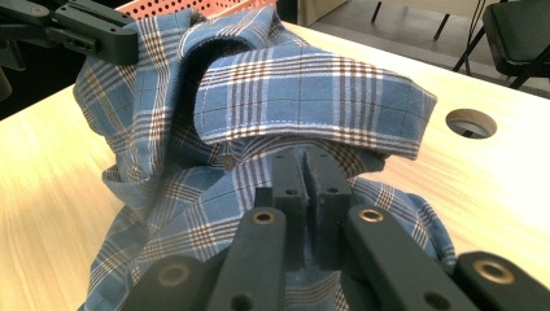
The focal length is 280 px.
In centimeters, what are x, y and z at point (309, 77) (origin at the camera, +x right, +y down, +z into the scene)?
(1.4, -3.3, 11.8)

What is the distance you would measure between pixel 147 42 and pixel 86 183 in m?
0.247

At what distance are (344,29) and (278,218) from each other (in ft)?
6.451

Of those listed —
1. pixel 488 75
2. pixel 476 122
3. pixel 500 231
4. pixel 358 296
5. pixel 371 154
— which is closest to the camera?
pixel 358 296

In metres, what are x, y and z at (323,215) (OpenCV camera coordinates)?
(0.013, 0.016, 0.077)

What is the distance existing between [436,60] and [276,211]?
1690mm

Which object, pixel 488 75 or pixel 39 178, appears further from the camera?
pixel 488 75

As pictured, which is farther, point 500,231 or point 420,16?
point 420,16

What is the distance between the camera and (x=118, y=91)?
0.662ft

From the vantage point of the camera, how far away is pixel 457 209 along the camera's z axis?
0.821ft

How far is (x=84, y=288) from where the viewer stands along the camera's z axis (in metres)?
0.251

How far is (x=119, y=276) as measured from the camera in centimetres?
22.0

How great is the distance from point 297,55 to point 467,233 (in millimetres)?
216

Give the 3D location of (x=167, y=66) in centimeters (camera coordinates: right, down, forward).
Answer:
(-6.4, -5.3, 16.8)

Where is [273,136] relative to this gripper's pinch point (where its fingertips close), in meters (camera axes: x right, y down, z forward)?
(-0.010, -0.015, 0.014)

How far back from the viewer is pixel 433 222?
215 millimetres

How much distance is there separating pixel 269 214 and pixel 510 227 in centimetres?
26.2

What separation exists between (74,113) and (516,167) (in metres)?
0.574

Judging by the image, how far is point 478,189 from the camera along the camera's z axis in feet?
0.852

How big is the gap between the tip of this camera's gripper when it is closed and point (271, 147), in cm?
1.9

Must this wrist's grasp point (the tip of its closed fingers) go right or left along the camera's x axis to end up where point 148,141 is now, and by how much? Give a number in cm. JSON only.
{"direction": "left", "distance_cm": 8.5}

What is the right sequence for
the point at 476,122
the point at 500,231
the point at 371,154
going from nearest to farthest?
the point at 371,154 < the point at 500,231 < the point at 476,122

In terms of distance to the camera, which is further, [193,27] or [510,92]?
[510,92]

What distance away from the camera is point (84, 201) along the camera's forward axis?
1.037 feet

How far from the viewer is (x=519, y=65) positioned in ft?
2.456

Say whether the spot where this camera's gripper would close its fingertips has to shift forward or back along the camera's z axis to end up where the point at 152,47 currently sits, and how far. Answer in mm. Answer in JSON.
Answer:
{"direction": "forward", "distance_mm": 55}

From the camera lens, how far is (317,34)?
0.493m
